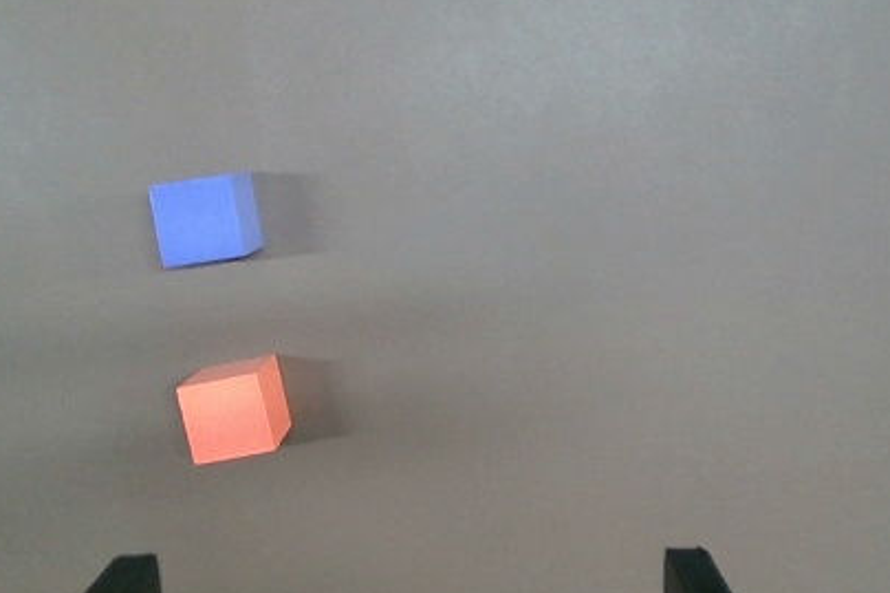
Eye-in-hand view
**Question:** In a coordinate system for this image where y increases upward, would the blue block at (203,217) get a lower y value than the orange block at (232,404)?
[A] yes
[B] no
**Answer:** [B]

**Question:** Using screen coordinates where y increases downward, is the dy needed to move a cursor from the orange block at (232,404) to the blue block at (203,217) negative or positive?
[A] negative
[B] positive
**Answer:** [A]

